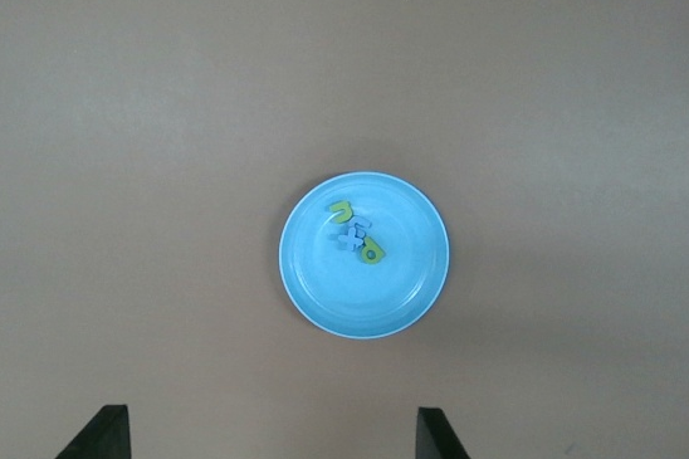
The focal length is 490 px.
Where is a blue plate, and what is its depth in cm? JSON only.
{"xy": [365, 248], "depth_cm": 58.6}
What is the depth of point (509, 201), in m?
0.587
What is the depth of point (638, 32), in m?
0.554
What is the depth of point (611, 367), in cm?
61.8
